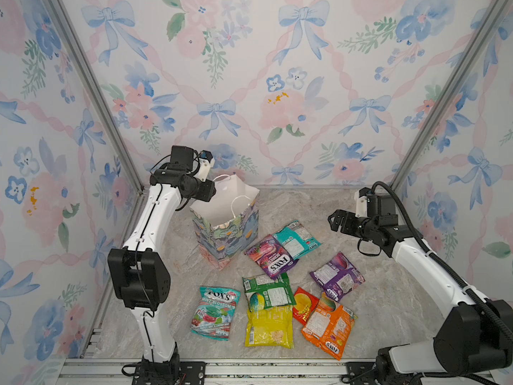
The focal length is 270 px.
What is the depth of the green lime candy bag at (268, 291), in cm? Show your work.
Edge pixels: (245, 294), (292, 288)
Real size ≈ 16.3 cm
Size in the image = sqrt((292 - 245)^2 + (294 - 288)^2) = 47 px
Distance = focal length * real size / size in the image = 270 * 16.3 / 47 = 93.6 cm
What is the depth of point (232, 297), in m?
0.878
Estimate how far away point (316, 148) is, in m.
1.117
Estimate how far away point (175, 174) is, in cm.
63.7
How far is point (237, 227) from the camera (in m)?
0.827
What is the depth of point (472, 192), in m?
0.830
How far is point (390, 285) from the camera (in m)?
0.934
